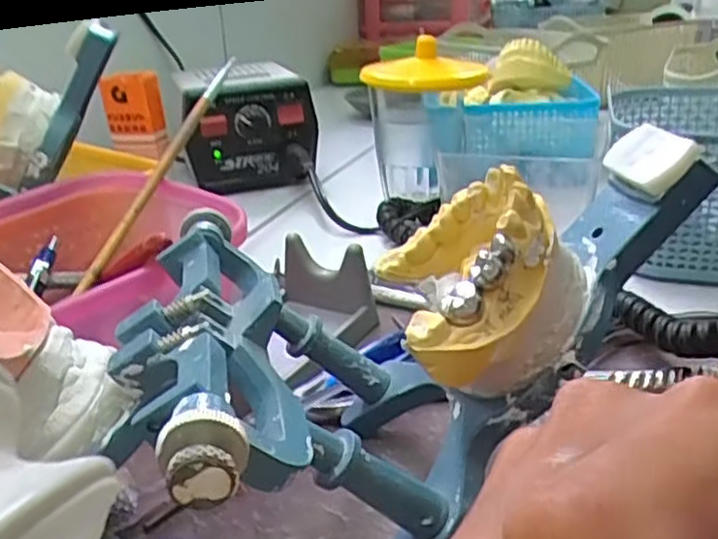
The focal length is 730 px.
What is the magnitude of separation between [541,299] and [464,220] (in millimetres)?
41

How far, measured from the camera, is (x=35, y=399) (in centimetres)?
19.3

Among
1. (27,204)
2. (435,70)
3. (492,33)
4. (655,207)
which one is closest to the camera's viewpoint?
(655,207)

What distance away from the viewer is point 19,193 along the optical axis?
37.4cm

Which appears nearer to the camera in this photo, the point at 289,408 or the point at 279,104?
the point at 289,408

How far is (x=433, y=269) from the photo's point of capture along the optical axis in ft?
0.79

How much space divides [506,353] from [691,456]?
3.57 inches

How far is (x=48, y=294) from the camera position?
35.3 cm

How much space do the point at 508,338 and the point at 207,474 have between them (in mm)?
90

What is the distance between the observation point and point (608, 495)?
0.10 m

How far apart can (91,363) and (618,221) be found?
161 mm

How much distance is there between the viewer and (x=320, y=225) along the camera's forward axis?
1.663 ft

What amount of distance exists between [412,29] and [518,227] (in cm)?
92.2

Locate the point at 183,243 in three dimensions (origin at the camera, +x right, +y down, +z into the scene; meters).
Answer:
(-0.060, -0.009, 0.253)

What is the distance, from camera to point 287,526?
0.783 feet

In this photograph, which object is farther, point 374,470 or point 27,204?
point 27,204

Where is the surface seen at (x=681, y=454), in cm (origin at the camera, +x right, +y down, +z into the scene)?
(4.7, 2.7, 10.7)

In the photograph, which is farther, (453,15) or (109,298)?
(453,15)

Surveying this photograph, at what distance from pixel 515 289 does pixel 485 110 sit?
0.36m

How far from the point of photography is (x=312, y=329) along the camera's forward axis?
10.04 inches

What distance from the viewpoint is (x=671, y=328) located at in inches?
11.60

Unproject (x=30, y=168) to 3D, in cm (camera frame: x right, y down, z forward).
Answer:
(-16.6, -5.1, 37.0)

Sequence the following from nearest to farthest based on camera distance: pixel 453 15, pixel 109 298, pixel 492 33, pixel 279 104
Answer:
1. pixel 109 298
2. pixel 279 104
3. pixel 492 33
4. pixel 453 15
